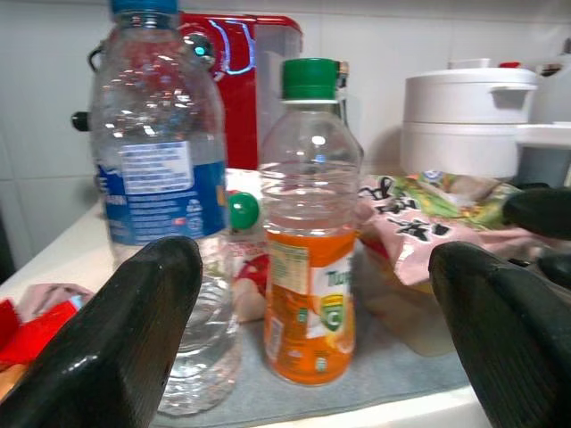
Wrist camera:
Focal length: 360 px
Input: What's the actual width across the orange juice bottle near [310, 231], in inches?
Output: 1.9 in
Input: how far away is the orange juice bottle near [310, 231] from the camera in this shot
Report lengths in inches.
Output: 7.4 in
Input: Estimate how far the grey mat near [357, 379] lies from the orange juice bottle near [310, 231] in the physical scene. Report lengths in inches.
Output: 4.1 in
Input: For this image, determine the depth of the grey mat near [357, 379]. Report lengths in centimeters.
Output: 22.3 cm
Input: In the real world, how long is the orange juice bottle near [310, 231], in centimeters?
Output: 18.0 cm
